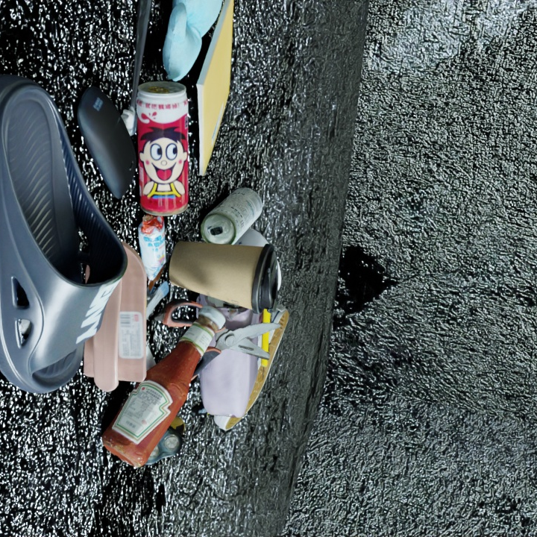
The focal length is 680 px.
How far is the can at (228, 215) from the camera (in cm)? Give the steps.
Edge pixels: (257, 192), (207, 242)
Real size across the line of sight ~ 10.7 cm
Size in pixels = sqrt((257 - 207)**2 + (242 - 192)**2) = 71 px
Distance from the camera = focal length * real size / size in pixels = 680 * 10.7 / 71 = 102.5 cm
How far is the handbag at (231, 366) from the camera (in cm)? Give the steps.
Edge pixels: (218, 300), (217, 415)
Real size across the line of sight ~ 17.9 cm
Size in pixels = sqrt((218 - 217)**2 + (415 - 300)**2) = 115 px
Distance from the camera = focal length * real size / size in pixels = 680 * 17.9 / 115 = 105.8 cm
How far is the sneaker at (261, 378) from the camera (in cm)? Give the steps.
Edge pixels: (288, 313), (220, 429)
Real size across the line of sight ~ 24.0 cm
Size in pixels = sqrt((288 - 220)**2 + (429 - 313)**2) = 134 px
Distance from the camera = focal length * real size / size in pixels = 680 * 24.0 / 134 = 121.8 cm
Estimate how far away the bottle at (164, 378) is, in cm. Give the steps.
Edge pixels: (216, 308), (119, 458)
Real size across the line of sight ~ 20.9 cm
Size in pixels = sqrt((216 - 119)**2 + (458 - 308)**2) = 179 px
Distance from the camera = focal length * real size / size in pixels = 680 * 20.9 / 179 = 79.4 cm
